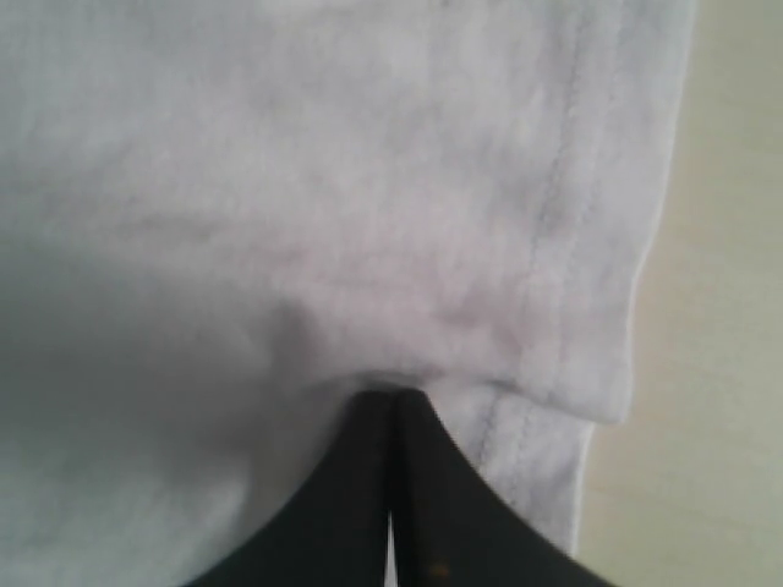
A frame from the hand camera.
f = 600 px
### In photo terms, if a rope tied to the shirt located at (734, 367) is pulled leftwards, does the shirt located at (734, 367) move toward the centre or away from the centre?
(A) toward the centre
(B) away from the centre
A

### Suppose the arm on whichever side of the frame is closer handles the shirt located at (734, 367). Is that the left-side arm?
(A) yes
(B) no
B

